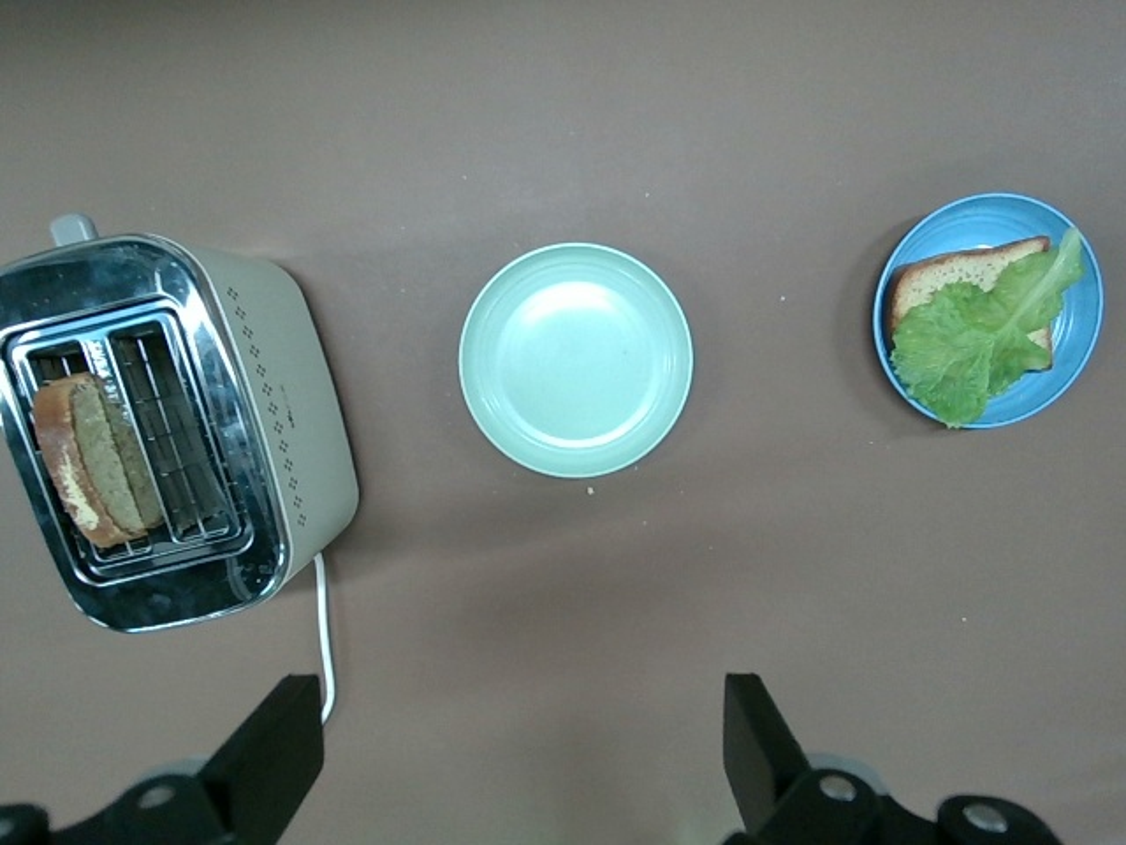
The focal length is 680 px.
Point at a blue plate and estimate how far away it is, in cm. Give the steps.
Pixel: (576, 342)
Endpoints: (576, 243), (576, 476)
Apparent size = 476 − 243 = 233 px
Real size ≈ 19.8 cm
Distance from the camera = focal length × real size / apparent size = 680 × 19.8 / 233 = 57.8 cm
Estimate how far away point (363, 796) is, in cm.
66.5
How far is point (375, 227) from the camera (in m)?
0.582
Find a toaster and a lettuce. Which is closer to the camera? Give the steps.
Toaster: pixel (197, 335), depth ≈ 41.6 cm
Lettuce: pixel (963, 351), depth ≈ 56.3 cm
Compare the depths: 41.6 < 56.3
Closer: toaster
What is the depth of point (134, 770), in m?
0.657
